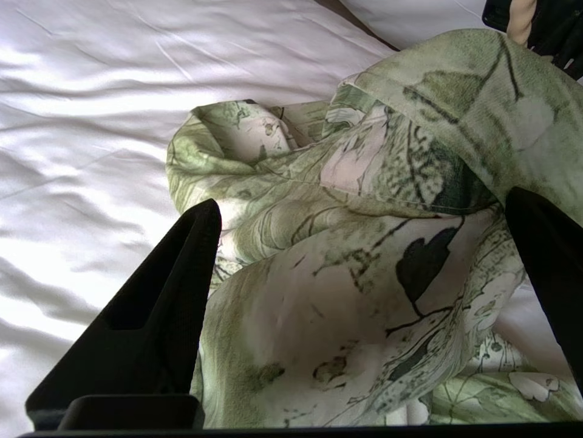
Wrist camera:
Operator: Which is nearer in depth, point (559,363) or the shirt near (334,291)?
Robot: shirt near (334,291)
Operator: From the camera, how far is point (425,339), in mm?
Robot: 116
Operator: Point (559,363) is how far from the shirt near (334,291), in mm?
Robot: 304
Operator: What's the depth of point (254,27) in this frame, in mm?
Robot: 437
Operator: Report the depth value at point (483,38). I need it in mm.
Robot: 102
